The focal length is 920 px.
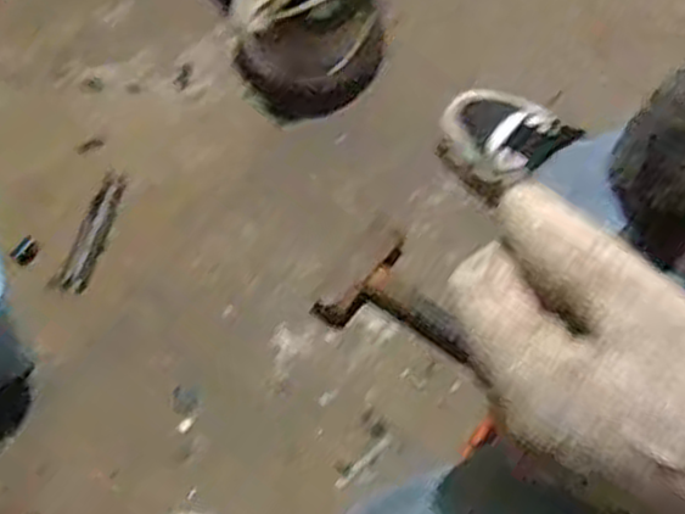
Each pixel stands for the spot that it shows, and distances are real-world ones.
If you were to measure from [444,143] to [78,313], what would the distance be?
1.265 ft

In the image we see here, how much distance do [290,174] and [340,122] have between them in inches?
3.00

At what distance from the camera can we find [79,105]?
956mm

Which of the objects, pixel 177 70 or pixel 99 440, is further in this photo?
pixel 177 70

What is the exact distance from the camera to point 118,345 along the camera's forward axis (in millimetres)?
851

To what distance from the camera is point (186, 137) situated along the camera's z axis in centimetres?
94.5

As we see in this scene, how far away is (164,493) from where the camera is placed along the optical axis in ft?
2.603

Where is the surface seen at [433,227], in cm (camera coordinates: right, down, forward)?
(8.7, -2.9, 87.7)

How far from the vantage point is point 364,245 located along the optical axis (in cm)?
88.4

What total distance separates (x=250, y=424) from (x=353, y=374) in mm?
101

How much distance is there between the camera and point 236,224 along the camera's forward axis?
90.2cm

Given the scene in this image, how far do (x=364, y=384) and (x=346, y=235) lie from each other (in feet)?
0.493

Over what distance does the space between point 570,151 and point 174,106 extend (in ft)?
1.340

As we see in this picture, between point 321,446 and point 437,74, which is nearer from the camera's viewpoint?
point 321,446

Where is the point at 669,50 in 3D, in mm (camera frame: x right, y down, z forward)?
(344, -217, 954)

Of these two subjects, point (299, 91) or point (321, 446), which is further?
point (299, 91)

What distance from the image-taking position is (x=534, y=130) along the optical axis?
85.2 centimetres

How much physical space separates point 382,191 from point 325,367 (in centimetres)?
18.5

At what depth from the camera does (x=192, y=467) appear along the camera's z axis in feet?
2.637

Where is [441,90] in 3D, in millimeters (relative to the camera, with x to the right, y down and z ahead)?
(100, -168, 927)

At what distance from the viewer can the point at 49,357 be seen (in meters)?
0.847
